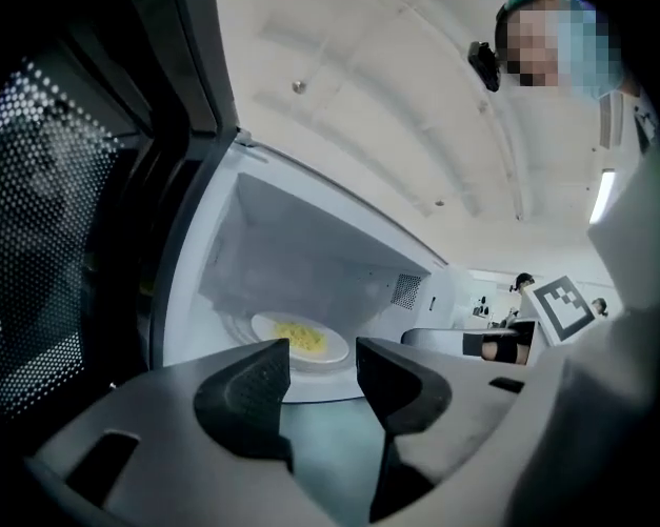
- the plate at (330, 351) camera range (mm): 211
- direct distance pixel (387, 272)–pixel (270, 393) (mm): 283
- viewer distance to pixel (334, 209) (mm): 148
- distance from camera to pixel (441, 315) (mm): 230
- true distance the plate at (330, 351) to pixel (185, 228) (mm): 220
- lens-to-pixel (185, 228) distance (mm): 84
